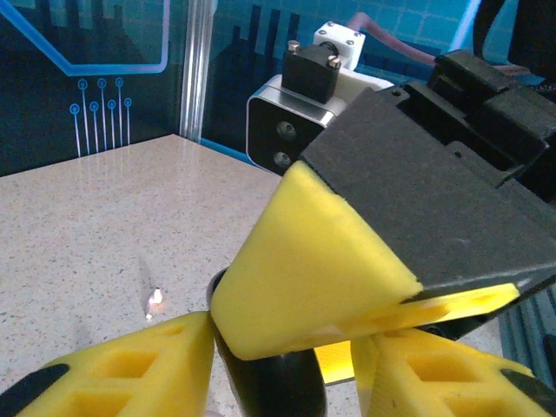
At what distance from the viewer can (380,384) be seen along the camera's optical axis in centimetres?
6.8

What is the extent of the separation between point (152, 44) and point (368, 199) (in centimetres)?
71.9

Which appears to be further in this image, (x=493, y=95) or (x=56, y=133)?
(x=56, y=133)

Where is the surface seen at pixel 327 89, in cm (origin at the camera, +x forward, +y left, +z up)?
(13.7, -2.0, 4.8)

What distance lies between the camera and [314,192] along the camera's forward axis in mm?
65

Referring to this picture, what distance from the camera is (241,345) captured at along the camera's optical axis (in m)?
0.068

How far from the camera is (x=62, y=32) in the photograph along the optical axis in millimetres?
506

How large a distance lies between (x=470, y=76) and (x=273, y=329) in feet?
0.286

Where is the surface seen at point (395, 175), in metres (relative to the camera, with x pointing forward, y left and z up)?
(0.068, -0.024, 0.007)

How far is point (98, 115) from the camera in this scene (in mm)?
609

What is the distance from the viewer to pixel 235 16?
2.266 feet

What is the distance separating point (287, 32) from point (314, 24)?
0.057m

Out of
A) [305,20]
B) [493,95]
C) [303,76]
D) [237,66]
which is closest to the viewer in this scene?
[493,95]

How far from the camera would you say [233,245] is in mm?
468

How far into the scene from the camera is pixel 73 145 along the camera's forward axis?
58.7cm

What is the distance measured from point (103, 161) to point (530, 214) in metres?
0.659

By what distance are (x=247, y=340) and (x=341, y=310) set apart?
2.1 cm

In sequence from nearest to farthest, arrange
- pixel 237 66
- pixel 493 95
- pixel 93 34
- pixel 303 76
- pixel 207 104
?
pixel 493 95, pixel 303 76, pixel 93 34, pixel 237 66, pixel 207 104

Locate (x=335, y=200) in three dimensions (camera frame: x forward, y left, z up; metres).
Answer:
(0.063, -0.011, 0.001)

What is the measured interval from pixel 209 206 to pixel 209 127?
0.340m

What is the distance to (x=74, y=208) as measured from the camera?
1.535 ft

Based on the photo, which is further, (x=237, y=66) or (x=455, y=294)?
(x=237, y=66)

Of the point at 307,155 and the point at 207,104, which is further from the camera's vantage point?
the point at 207,104
